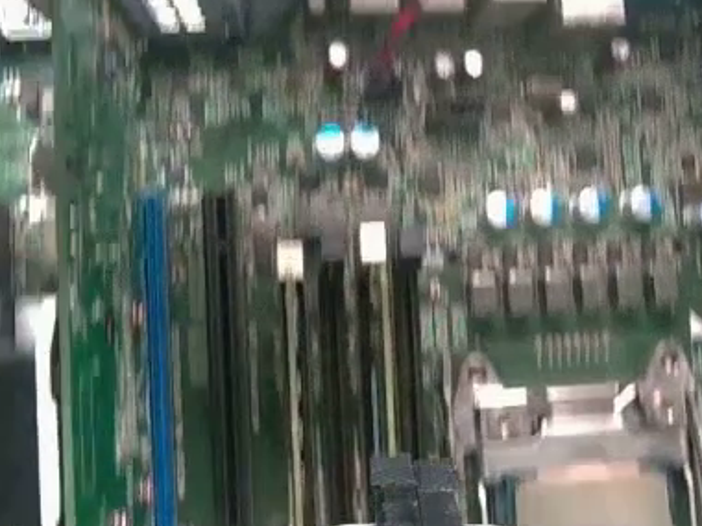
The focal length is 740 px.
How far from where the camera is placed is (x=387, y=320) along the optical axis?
7.92 inches

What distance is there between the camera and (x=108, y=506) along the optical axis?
0.150m

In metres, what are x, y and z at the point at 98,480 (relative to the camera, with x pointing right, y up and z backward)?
(-0.049, -0.042, -0.145)

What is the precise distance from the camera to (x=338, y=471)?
0.656 feet

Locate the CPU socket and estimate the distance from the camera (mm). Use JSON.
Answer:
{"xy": [579, 430], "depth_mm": 201}

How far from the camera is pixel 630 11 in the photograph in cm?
20.8

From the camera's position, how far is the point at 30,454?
0.429 feet

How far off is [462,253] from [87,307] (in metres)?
0.103

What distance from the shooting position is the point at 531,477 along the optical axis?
20.0 cm

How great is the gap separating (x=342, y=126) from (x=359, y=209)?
24mm

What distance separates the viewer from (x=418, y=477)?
0.152 m

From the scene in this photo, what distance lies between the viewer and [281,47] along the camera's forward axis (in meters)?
0.201

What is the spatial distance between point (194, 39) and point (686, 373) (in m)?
0.167

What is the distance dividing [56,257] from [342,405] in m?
0.095

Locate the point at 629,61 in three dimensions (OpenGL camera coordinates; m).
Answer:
(0.081, 0.059, -0.208)
